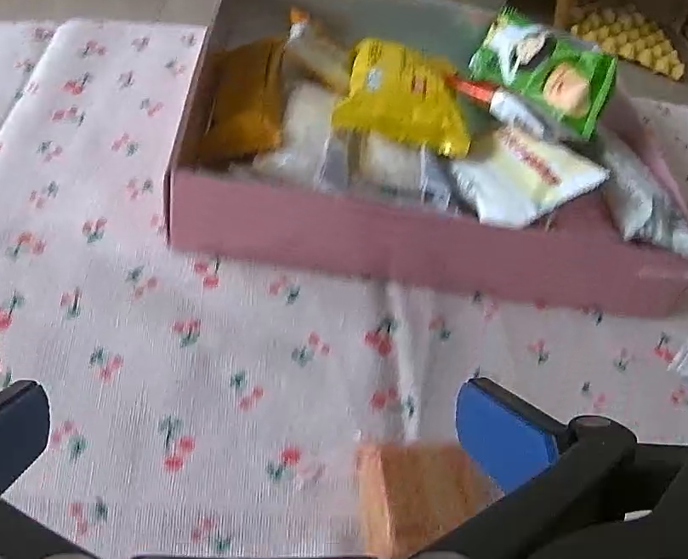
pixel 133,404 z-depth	21.6 cm
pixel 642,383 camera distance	27.3 cm
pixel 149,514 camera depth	19.3 cm
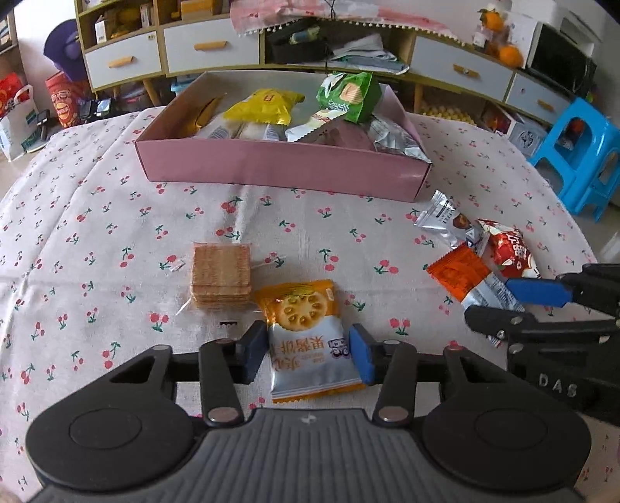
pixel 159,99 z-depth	96.8 cm
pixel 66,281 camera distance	16.9 cm
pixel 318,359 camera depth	14.4 cm
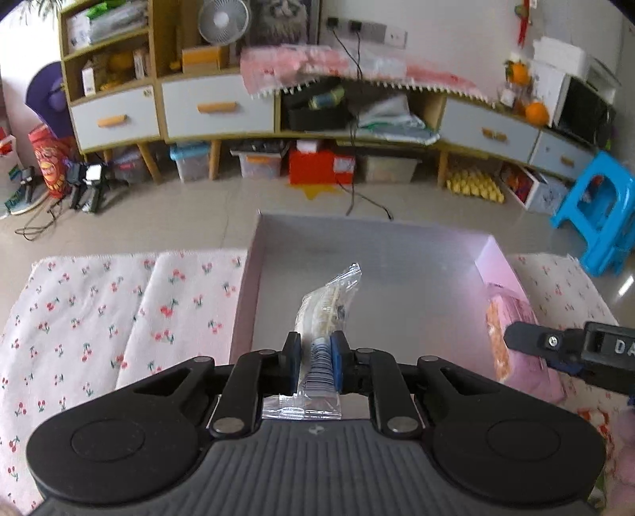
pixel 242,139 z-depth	91.9 cm
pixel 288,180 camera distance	102.3 cm
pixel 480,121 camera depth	83.1 cm
